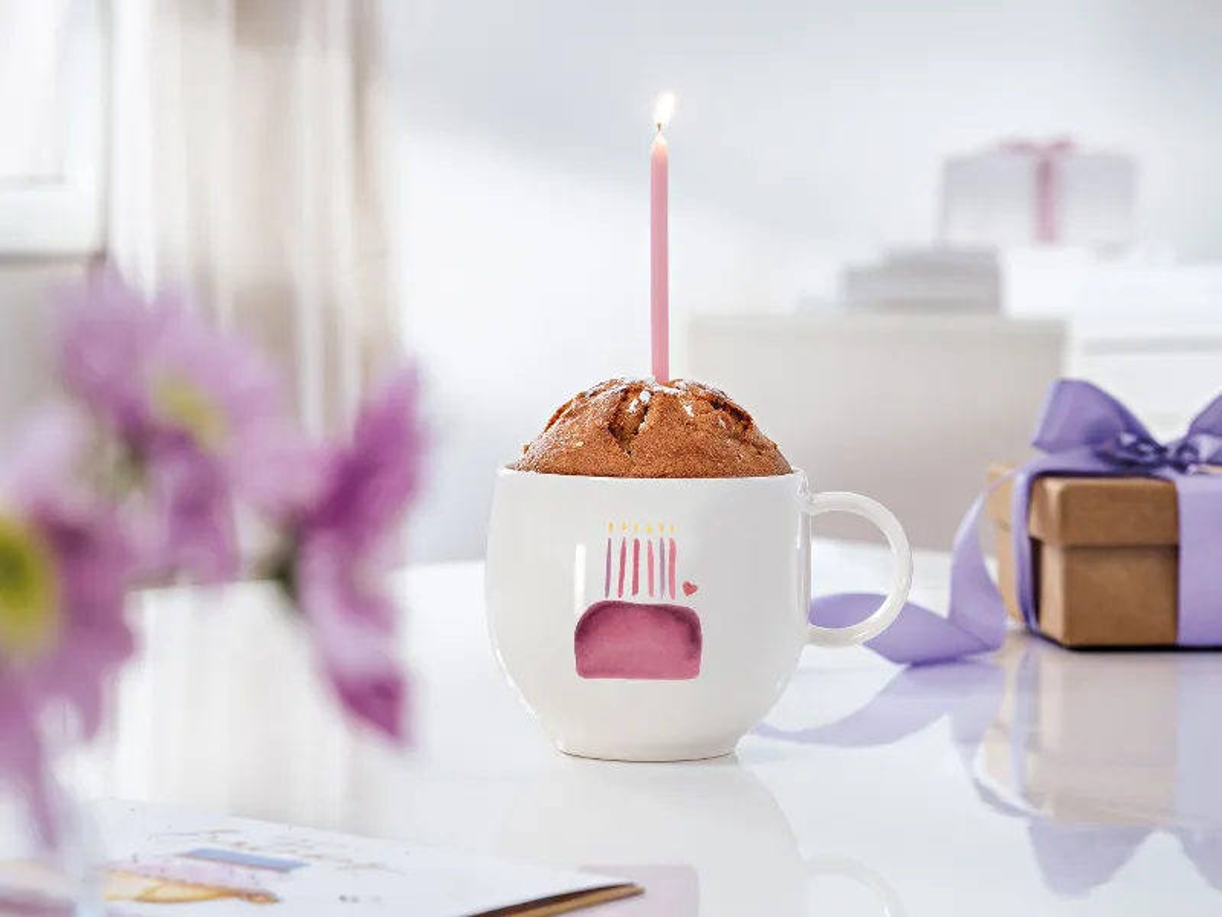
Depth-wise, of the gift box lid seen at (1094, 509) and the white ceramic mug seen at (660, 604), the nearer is the white ceramic mug.
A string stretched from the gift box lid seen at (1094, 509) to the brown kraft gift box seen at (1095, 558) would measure 0.8 in.
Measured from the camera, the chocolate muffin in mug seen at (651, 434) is 30.4 in away.
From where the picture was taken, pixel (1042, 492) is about 39.1 in away.
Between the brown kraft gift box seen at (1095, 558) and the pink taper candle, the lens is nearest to the pink taper candle.
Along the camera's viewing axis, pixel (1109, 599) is 38.3 in out.
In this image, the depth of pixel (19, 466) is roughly 15.9 in.
